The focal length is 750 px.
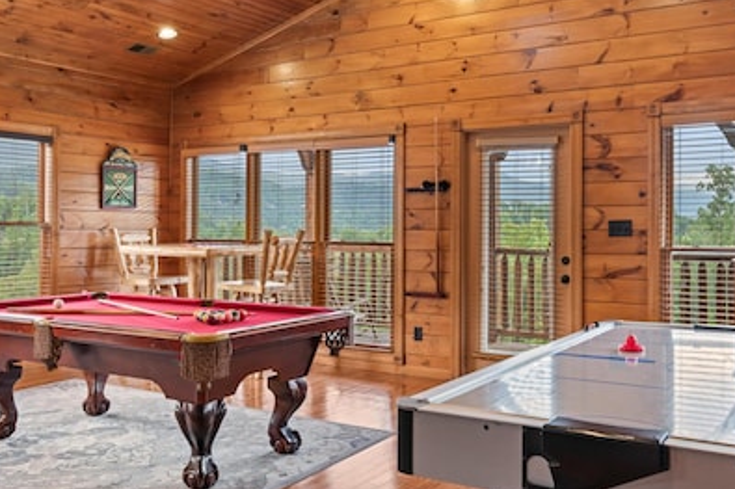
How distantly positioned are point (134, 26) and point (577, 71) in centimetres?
359

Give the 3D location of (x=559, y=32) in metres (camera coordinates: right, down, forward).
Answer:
(1.39, -1.54, 5.35)

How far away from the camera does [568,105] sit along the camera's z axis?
532cm

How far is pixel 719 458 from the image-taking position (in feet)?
4.41

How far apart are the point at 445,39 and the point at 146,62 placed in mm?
2823

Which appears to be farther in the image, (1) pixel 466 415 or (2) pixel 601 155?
(2) pixel 601 155

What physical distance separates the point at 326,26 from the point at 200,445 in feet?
13.6

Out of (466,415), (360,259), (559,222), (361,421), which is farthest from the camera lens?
(360,259)

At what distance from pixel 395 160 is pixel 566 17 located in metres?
1.76

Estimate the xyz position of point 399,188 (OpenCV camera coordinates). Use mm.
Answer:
(265, -462, 6161)

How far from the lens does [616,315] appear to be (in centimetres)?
516

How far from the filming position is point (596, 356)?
8.10ft

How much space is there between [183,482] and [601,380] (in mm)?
2228

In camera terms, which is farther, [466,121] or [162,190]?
[162,190]

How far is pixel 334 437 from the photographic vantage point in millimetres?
4246

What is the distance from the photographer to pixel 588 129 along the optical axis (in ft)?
17.2

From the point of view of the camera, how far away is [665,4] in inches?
194

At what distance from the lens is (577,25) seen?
5.27m

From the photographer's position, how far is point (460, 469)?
64.7 inches

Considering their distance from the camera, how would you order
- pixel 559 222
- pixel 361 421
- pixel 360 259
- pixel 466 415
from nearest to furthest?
pixel 466 415, pixel 361 421, pixel 559 222, pixel 360 259

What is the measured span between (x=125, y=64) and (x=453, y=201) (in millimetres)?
3278

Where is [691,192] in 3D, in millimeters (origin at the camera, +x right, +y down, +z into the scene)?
(2173, -349, 4908)
